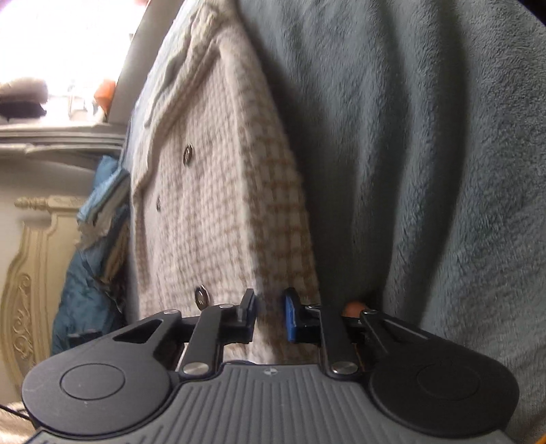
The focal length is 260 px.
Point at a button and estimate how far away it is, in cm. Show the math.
Pixel: (188, 151)
Edges: (185, 166), (190, 143)
Size in the image = √((190 − 185)² + (166 − 143)²) = 24 px
Physical size ≈ 2.9 cm
Distance from the camera = focal length × physical size ÷ size in the image = 260 × 2.9 ÷ 24 = 31.4 cm
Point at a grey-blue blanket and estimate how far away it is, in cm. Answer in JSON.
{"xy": [412, 108], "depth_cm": 9.8}
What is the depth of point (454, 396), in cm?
3.8
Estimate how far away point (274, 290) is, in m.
0.12
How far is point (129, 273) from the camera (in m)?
0.69
